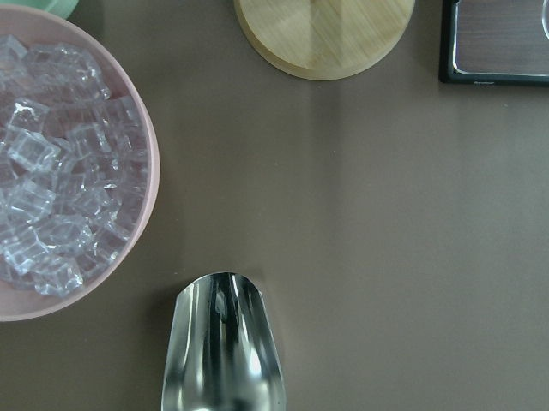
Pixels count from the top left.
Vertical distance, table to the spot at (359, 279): 0 millimetres
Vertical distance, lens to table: 345 millimetres
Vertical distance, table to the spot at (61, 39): 75 millimetres
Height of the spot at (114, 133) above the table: 49 millimetres
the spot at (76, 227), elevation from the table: 62 millimetres
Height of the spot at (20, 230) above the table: 64 millimetres
